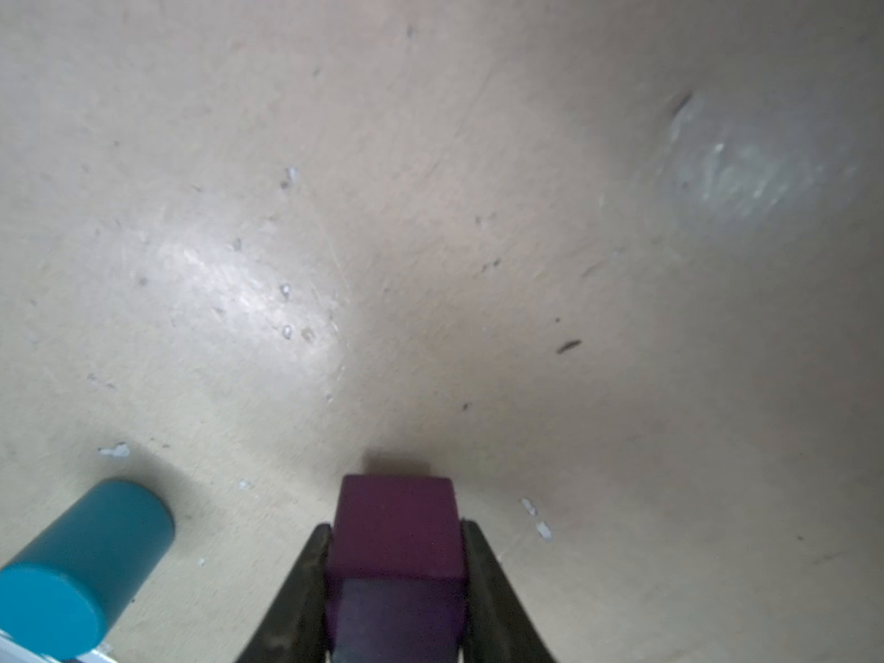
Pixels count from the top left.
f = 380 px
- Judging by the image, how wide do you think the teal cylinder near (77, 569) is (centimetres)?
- Roughly 2.9 centimetres
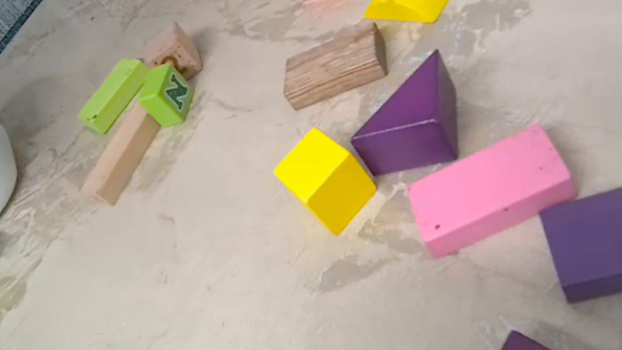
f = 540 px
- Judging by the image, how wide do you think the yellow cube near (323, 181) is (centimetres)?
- Roughly 4.1 centimetres
